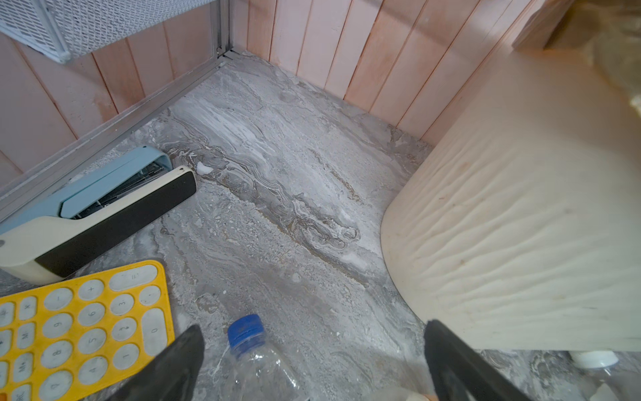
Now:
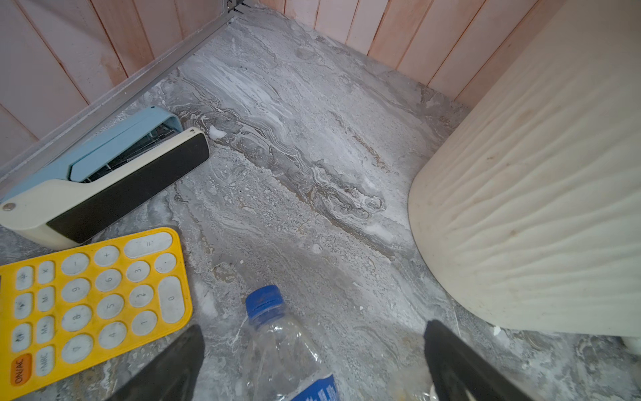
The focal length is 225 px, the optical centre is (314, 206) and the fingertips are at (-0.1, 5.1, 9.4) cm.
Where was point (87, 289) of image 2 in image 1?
[70, 324]
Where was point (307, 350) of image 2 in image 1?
[286, 376]
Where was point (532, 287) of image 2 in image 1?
[481, 309]
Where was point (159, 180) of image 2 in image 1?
[147, 215]
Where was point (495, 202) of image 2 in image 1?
[446, 236]
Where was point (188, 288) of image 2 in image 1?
[171, 320]
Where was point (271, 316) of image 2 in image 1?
[252, 345]
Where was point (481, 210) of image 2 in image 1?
[437, 242]
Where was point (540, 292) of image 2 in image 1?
[488, 313]
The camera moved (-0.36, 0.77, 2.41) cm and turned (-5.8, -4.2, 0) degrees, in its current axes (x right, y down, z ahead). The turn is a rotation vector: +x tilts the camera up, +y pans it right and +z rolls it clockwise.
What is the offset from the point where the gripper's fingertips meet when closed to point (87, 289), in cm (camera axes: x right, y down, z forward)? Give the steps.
In image 1: (70, 324)
Lens distortion: small, but non-square pixels can throw off triangulation
Estimated depth ≈ 17.1 cm
Right of the camera ≈ -17.2 cm
Down from the camera ≈ 5.8 cm
Offset = (right, down, depth) − fingertips = (-17.2, 5.8, 17.1) − (-0.1, 5.1, 9.4) = (-17.1, 0.7, 7.7) cm
If I closed now, would that point be between the fingertips? no
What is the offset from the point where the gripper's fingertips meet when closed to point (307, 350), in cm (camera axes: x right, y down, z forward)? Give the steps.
In image 1: (286, 376)
Lens distortion: small
Corrected for the turn = (286, 376) rotated by (5.8, 4.2, 0) degrees = (304, 342)
Disparity in y = 342 − 350 = -8 px, too small to triangulate
Estimated depth ≈ 19.9 cm
Right of the camera ≈ -0.5 cm
Down from the camera ≈ 11.8 cm
Offset = (right, down, depth) − fingertips = (-0.5, 11.8, 19.9) − (-0.1, 5.1, 9.4) = (-0.4, 6.7, 10.5) cm
If I closed now, would that point be between the fingertips? no
